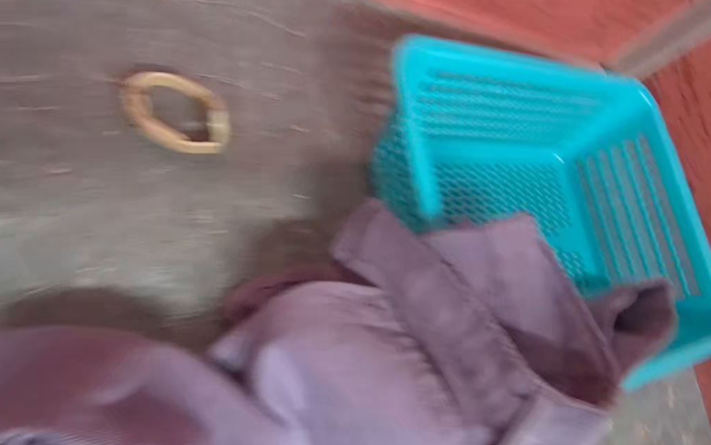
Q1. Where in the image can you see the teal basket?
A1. (x=616, y=117)

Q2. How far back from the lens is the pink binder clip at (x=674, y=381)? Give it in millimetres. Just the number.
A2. no pink binder clip in view

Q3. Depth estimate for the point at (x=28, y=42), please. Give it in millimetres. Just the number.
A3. 314

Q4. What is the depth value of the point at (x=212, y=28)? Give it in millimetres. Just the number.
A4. 390

